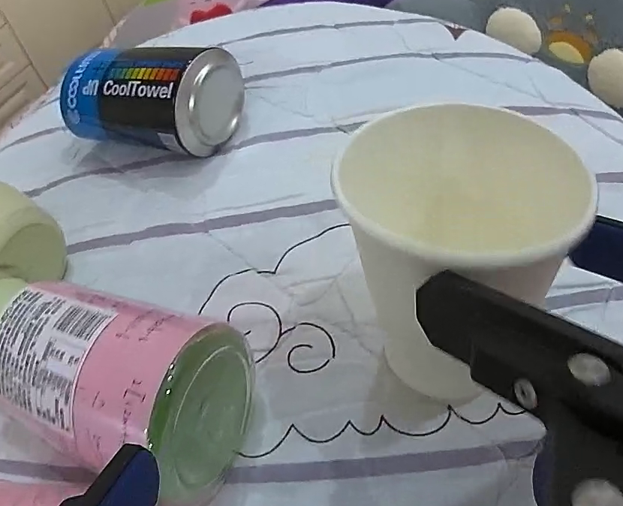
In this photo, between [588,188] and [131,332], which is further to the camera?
[131,332]

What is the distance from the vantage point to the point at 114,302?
15.4cm

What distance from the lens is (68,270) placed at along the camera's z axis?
0.780 feet

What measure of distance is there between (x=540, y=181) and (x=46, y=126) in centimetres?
36.4

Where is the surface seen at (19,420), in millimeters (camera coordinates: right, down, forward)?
(-112, 58, 141)

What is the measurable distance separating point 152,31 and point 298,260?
1.108 m

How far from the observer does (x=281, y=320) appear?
198 millimetres

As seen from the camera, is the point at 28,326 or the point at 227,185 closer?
the point at 28,326

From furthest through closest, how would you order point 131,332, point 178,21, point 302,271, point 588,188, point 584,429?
point 178,21, point 302,271, point 131,332, point 588,188, point 584,429

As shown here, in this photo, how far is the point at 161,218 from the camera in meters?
0.246

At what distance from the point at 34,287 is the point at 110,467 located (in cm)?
10.2

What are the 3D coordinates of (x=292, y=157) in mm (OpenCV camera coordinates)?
(-11, -53, 255)

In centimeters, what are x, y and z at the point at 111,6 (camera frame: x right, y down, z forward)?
(-85.6, -107.5, 164.4)

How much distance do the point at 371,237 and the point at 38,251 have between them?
0.188 m

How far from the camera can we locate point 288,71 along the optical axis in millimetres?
304

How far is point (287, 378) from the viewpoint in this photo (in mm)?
182

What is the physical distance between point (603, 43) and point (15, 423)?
795 mm

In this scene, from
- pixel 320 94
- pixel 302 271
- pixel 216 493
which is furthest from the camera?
pixel 320 94

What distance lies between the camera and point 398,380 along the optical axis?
17.4 centimetres

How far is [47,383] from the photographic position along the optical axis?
130 millimetres

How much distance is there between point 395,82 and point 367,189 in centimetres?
17.5

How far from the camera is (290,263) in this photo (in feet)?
0.702

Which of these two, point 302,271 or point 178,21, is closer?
point 302,271
